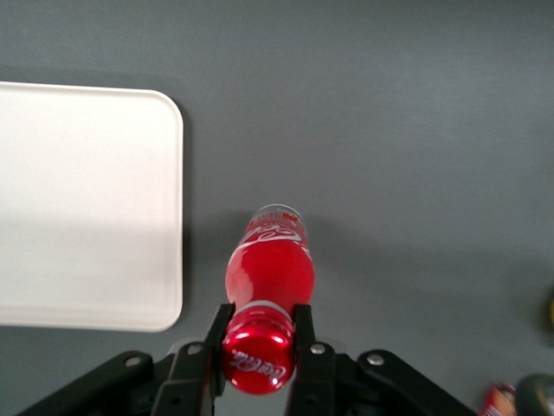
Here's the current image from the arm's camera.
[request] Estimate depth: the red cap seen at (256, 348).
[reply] 124 mm.
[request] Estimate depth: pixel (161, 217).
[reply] 356 mm.
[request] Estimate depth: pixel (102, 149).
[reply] 345 mm.
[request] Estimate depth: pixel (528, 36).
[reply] 335 mm.
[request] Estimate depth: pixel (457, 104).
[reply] 345 mm.
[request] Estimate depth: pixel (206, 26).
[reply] 332 mm.
